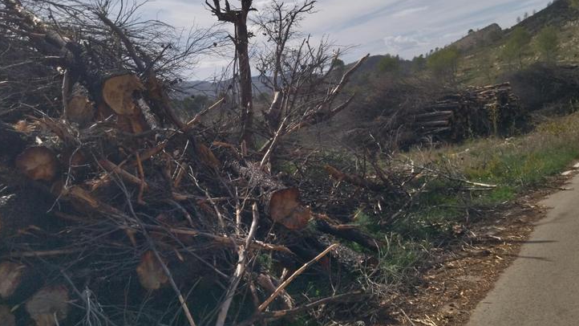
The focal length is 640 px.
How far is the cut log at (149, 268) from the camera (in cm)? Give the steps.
Edge pixels: (142, 255), (160, 288)
Actual size ≈ 30.9 cm
Size in pixels = √((160 − 142)² + (288 − 255)²) = 38 px
Distance from the camera = focal length × actual size / size in pixels = 640 × 30.9 / 38 = 520.4 cm
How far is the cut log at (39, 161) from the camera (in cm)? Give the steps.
Edge pixels: (15, 163), (57, 163)
Actual size ≈ 34.9 cm
Size in pixels = 57 − 15 = 42 px
Distance from the camera = focal length × actual size / size in pixels = 640 × 34.9 / 42 = 531.8 cm
